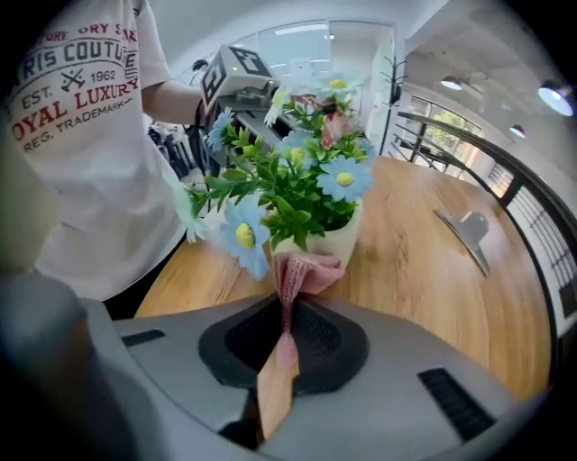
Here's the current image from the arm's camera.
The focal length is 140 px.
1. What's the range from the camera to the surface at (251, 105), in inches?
approximately 5.1 in
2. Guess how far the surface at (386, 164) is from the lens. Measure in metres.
approximately 0.351 m
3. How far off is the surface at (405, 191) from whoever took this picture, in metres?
approximately 0.256 m
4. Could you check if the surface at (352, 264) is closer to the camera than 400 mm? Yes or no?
yes
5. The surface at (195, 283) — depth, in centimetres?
approximately 16.0 cm
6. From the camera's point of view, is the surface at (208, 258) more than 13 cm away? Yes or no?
yes
